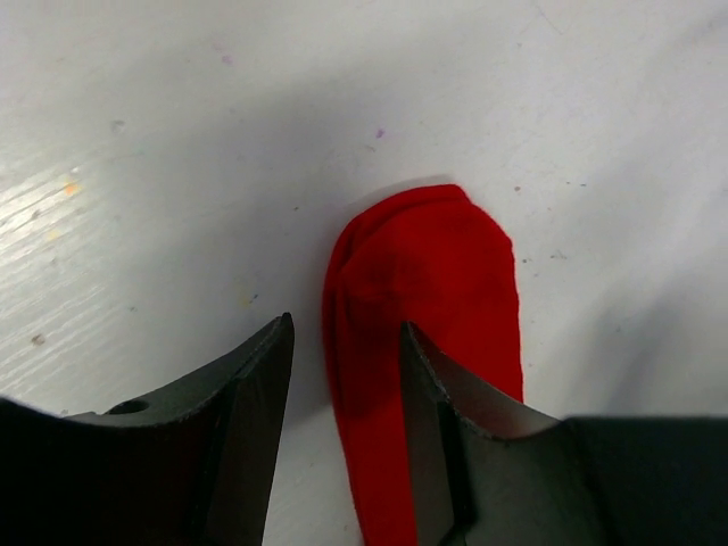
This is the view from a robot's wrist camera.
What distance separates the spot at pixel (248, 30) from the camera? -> It's roughly 13.4 cm from the lens.
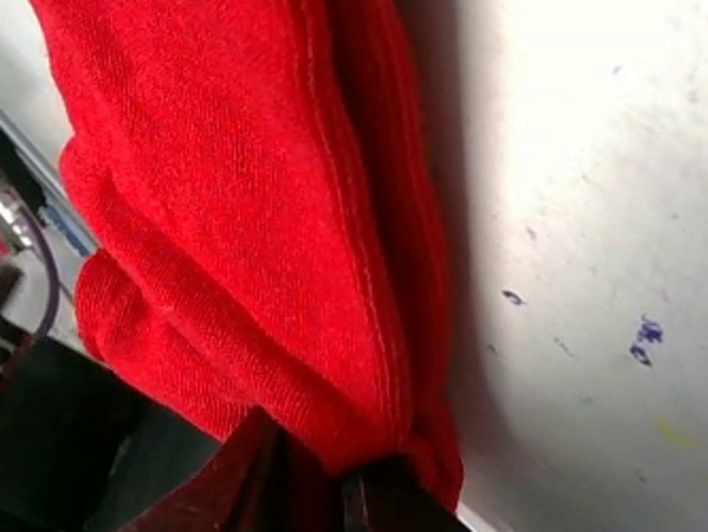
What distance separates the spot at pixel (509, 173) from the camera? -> It's roughly 6.6 cm from the lens.
